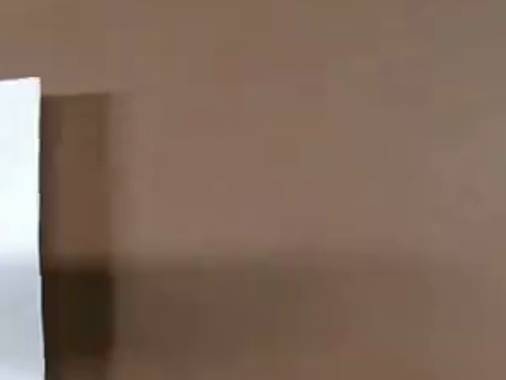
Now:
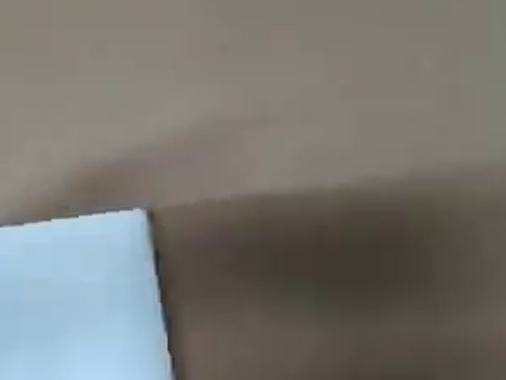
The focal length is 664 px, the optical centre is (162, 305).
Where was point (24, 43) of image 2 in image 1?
out of view
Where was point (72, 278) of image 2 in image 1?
out of view
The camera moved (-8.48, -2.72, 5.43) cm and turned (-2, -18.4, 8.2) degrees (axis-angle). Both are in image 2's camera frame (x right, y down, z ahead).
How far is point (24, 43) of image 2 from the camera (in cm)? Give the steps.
Match in image 1: out of view, so can't triangulate
Depth by eye ≈ 24.3 cm
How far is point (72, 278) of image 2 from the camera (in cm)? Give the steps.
Match in image 1: out of view, so can't triangulate
Depth by eye ≈ 18.0 cm
